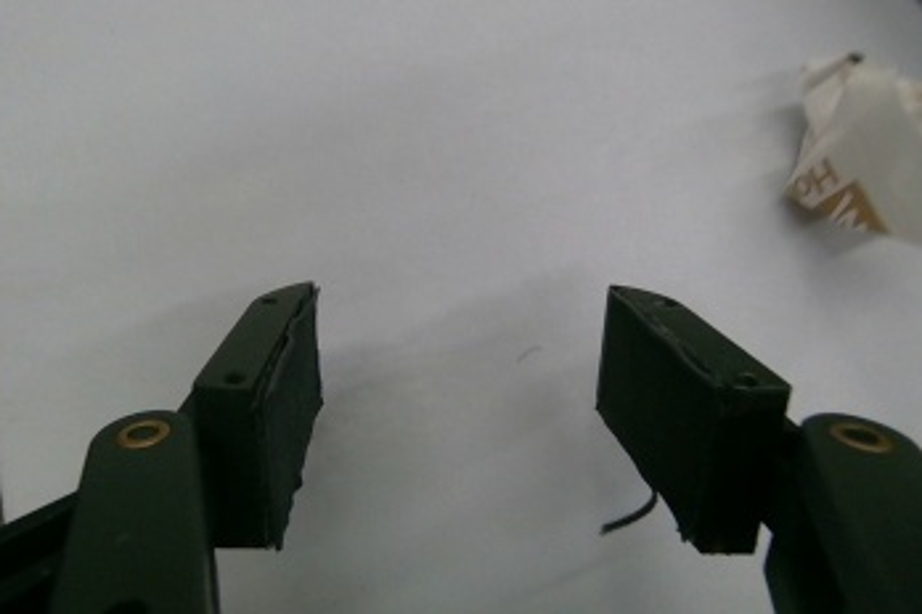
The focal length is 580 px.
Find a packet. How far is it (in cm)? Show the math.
Pixel: (875, 160)
Edges: (876, 230), (900, 76)
Size in the image = √((900 − 876)² + (230 − 76)²) = 156 px
True size ≈ 2.9 cm
Distance from the camera = focal length × true size / size in the image = 580 × 2.9 / 156 = 10.8 cm
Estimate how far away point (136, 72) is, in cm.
14.8
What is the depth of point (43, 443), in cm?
11.7
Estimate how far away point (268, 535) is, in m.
0.072
